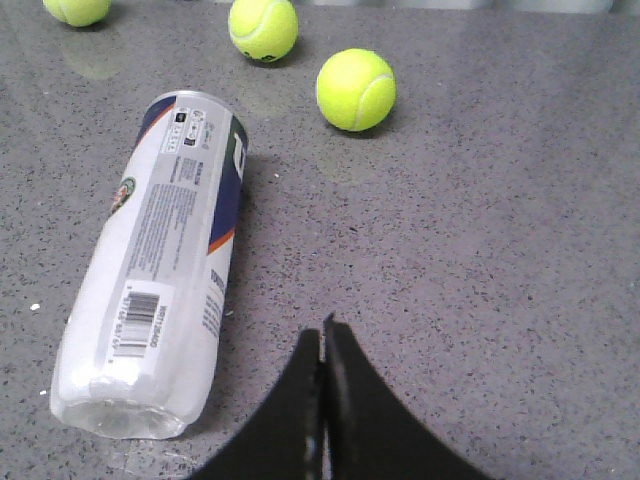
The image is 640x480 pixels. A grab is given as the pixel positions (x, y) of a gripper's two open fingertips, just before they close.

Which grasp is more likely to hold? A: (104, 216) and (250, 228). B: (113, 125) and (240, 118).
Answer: A

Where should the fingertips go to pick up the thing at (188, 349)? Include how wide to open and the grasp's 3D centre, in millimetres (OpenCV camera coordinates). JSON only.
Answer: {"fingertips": [[96, 236], [248, 243]], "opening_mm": 88, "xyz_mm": [-85, 7, 291]}

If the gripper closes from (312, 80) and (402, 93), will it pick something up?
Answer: Yes

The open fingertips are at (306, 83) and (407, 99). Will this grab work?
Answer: Yes

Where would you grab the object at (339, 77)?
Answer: [[307, 89], [404, 100]]

